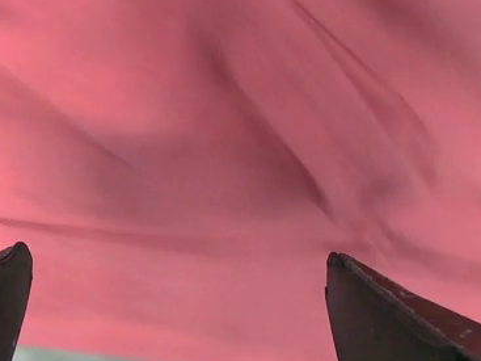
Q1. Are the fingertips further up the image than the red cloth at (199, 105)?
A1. no

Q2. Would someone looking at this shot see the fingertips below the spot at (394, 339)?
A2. no

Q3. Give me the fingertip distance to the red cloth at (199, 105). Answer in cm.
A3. 7.7 cm

